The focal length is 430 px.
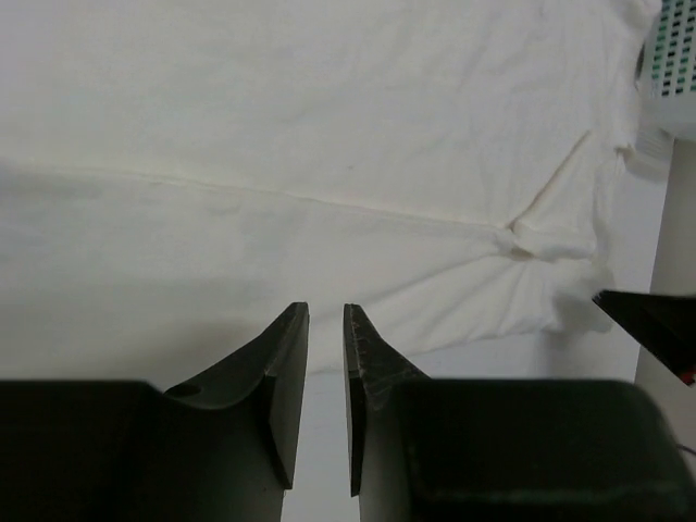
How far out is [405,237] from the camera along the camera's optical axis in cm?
27.2

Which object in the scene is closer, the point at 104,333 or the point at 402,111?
the point at 104,333

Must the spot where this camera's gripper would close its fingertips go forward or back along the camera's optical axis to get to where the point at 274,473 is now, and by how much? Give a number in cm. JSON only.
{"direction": "back", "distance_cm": 7.1}

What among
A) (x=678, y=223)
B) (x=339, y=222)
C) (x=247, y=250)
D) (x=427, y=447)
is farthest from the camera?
(x=678, y=223)

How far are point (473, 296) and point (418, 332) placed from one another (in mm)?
66

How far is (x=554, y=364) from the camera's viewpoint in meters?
0.454

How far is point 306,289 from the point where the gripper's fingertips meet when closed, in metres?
0.080

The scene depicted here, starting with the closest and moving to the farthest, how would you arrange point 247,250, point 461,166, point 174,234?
1. point 174,234
2. point 247,250
3. point 461,166

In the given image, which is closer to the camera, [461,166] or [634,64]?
[461,166]

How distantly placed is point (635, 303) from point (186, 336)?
1.273ft

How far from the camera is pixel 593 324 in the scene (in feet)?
1.668

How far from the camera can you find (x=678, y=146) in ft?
2.103

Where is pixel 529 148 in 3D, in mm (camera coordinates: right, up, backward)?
(160, 98, -358)

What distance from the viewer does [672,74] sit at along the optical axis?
1.556 feet

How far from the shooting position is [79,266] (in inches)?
6.25

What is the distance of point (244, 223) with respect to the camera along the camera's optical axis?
0.200 m

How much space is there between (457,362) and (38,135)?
0.297 m

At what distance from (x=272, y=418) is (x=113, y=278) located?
122mm

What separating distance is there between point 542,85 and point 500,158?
8.6 cm

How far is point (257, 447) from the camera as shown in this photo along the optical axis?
0.208ft

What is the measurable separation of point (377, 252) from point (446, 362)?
0.119 meters

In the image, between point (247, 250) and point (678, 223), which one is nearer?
point (247, 250)

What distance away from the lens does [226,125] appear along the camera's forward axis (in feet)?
0.617

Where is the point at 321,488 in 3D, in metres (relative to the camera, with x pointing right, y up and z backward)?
(-0.011, -0.136, -0.258)

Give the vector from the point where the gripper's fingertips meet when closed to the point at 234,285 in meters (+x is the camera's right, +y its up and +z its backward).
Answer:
(-0.044, 0.007, -0.052)

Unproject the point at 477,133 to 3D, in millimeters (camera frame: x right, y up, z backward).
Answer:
(100, 95, -308)

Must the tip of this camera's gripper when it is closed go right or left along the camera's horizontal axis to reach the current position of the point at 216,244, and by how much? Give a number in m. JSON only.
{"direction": "left", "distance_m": 0.050}
